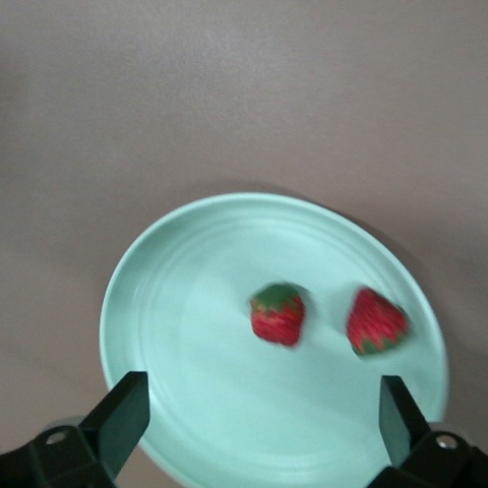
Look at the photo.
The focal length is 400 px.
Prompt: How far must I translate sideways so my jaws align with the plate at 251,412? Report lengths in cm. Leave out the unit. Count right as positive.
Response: -1.4

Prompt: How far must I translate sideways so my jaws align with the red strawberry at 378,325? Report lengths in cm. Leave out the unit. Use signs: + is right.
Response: 5.5

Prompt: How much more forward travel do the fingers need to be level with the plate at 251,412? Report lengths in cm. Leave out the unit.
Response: 8.4

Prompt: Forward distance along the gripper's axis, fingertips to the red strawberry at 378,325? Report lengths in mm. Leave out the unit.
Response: 36

